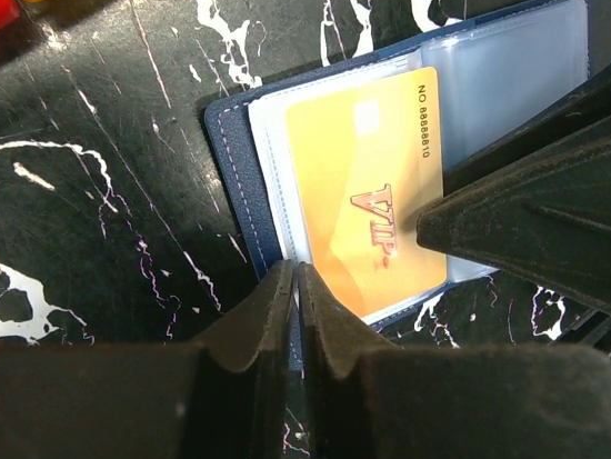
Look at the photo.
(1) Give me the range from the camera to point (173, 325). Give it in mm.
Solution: 143 millimeters
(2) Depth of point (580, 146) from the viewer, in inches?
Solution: 4.4 inches
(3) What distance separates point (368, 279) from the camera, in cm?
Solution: 16.1 centimeters
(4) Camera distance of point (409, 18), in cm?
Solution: 14.6 centimeters
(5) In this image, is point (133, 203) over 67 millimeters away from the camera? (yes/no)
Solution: yes
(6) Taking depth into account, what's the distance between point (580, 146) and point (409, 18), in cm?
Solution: 7.0 centimeters
